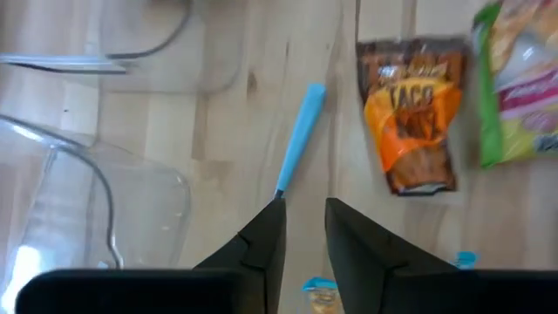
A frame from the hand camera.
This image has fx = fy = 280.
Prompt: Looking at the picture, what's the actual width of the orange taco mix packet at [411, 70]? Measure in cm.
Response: 6.3 centimetres

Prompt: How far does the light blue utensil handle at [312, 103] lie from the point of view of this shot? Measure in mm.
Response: 220 millimetres

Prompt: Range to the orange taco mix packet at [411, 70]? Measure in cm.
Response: 21.6 centimetres

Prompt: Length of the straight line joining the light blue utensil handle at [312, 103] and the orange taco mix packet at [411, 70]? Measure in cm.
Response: 8.0 centimetres

